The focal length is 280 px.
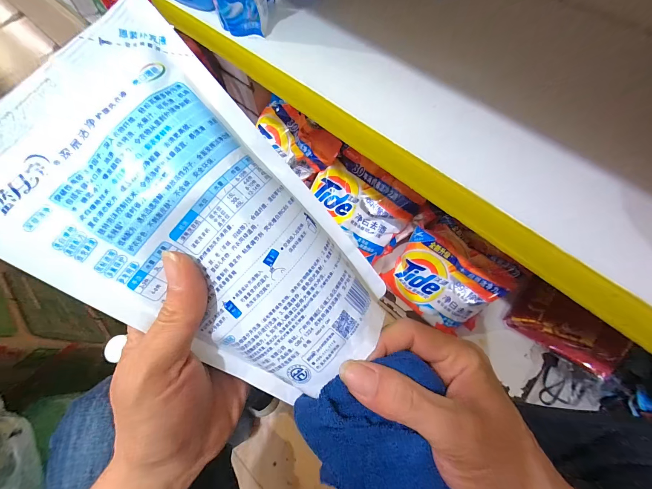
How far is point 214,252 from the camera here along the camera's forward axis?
0.482 feet

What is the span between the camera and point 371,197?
1.970 feet

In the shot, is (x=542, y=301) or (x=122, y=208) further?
(x=542, y=301)

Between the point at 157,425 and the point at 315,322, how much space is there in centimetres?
9.0

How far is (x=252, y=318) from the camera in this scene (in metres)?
0.153

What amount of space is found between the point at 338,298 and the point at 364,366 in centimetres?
4.1

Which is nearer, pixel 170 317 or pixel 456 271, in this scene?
pixel 170 317

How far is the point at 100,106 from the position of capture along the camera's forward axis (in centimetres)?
13.1

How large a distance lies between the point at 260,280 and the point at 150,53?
0.127 m

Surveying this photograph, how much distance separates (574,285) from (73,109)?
37.8cm

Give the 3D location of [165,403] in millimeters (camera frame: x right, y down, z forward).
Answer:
(-77, 76, 134)

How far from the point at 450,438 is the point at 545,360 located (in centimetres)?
59.9

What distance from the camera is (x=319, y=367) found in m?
0.160

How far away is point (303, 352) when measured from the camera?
158 millimetres

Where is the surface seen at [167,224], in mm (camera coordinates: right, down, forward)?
(-79, -10, 140)

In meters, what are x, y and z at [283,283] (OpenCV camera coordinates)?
(-0.023, 0.021, 0.151)

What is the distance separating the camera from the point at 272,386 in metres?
0.183

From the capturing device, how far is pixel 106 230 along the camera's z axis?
0.438ft

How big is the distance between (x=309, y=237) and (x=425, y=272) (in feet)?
1.500

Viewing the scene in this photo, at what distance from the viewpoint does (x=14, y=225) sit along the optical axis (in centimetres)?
12.7

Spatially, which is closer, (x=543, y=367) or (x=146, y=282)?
(x=146, y=282)
